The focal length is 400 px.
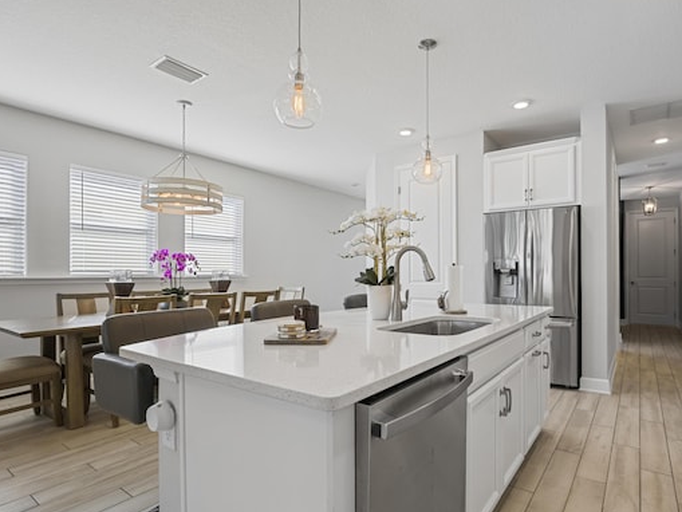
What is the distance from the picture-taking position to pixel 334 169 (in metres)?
6.21

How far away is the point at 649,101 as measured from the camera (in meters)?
3.48

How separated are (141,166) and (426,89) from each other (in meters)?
3.47

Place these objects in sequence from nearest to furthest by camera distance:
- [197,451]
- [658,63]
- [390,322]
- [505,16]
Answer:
[197,451], [390,322], [505,16], [658,63]

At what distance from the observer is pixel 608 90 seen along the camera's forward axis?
3318mm

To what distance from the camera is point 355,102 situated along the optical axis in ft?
12.3

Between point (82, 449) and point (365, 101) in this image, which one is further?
point (365, 101)

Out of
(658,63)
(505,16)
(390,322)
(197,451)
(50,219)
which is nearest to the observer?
(197,451)

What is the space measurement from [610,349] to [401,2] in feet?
11.7

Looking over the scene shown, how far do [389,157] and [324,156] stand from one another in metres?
0.90

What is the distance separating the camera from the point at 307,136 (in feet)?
15.5

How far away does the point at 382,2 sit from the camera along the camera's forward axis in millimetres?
2341

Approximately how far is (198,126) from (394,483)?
14.2ft

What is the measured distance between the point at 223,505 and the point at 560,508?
5.10 ft

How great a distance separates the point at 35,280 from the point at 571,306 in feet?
16.8

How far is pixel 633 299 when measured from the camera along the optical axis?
7.83 meters

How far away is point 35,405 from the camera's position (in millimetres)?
2903

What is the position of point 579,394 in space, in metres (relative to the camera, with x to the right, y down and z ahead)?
(2.17, 1.26, 3.44)

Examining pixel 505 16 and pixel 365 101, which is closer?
pixel 505 16

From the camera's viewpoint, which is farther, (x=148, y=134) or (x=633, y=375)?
(x=148, y=134)

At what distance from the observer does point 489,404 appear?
5.05 ft

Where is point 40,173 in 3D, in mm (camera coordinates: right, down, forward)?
(-2923, -803, 4221)

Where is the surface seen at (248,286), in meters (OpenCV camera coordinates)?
(-1.36, 0.46, 6.14)
